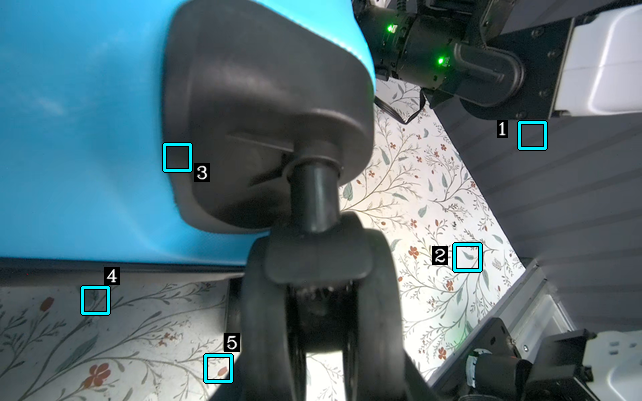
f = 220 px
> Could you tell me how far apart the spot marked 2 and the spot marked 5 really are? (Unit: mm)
approximately 401 mm
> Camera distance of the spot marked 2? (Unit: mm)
approximately 394 mm
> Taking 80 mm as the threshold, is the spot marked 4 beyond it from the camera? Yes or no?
yes
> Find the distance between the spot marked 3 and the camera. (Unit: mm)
approximately 61 mm
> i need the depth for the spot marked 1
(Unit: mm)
approximately 442 mm
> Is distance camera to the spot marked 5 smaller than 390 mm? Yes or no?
yes
